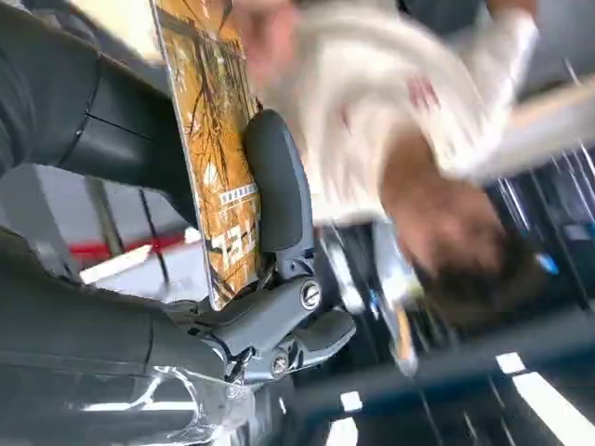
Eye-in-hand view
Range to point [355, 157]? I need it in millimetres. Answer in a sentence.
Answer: The camera depth at point [355, 157] is 784 mm.
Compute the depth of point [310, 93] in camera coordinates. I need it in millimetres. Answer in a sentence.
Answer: The z-distance from the camera to point [310, 93] is 786 mm.
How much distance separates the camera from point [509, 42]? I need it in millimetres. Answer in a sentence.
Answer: In this image, the depth of point [509, 42] is roughly 839 mm.
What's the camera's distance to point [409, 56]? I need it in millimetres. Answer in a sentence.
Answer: From where the picture was taken, point [409, 56] is about 809 mm away.
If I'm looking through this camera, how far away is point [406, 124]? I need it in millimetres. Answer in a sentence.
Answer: Measured from the camera, point [406, 124] is 789 mm away.
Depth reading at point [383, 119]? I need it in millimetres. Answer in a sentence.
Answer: From the lens, point [383, 119] is about 783 mm away.
